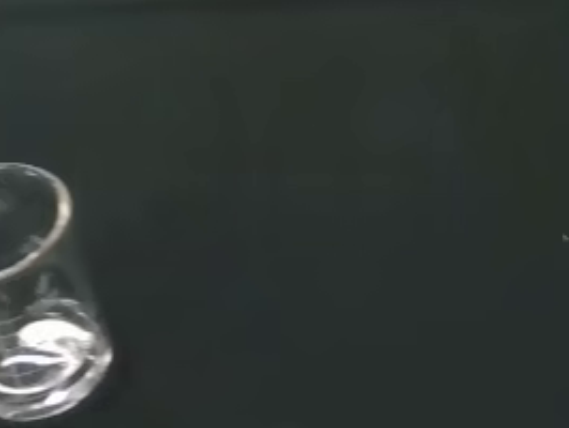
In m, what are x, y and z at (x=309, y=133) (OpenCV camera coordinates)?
(0.013, -0.043, 0.701)

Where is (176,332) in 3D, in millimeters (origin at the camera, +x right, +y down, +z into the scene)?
(-49, 55, 619)

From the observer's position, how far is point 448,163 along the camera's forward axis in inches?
26.60

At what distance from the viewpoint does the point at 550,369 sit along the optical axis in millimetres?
582

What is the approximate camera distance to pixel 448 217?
65.0cm

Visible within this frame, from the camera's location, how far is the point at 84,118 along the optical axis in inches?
28.59

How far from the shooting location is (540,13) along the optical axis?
0.753m

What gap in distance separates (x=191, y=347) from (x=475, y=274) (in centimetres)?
13.8

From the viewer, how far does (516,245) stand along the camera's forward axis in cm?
63.2

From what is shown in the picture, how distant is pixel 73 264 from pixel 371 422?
144 millimetres

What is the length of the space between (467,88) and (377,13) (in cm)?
8.6

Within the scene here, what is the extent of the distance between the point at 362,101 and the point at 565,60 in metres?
0.118

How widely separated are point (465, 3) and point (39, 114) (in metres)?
0.252

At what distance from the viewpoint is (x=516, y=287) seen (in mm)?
615

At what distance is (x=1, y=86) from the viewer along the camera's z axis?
753mm

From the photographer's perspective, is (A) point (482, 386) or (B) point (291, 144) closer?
(A) point (482, 386)

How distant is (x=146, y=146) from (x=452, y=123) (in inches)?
6.45

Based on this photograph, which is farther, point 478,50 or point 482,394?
point 478,50

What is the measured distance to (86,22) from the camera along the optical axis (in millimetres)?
785

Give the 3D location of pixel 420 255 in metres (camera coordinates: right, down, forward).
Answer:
(0.066, 0.021, 0.635)
